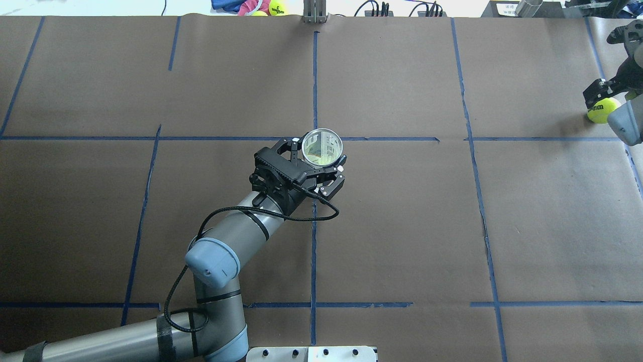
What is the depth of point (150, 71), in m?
0.97
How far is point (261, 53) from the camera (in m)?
0.99
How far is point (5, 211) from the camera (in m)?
0.82
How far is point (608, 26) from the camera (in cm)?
102.7
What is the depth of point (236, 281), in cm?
61.4
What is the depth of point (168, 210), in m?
0.82
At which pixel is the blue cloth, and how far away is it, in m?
(229, 6), 1.170 m
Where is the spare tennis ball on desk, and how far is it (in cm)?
(277, 8), 112.1 cm
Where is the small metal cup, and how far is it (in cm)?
(525, 8), 107.7 cm
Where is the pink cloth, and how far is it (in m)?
(247, 7), 1.161 m
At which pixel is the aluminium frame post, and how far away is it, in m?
(314, 11), 0.992 m
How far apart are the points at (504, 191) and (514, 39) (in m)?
0.48
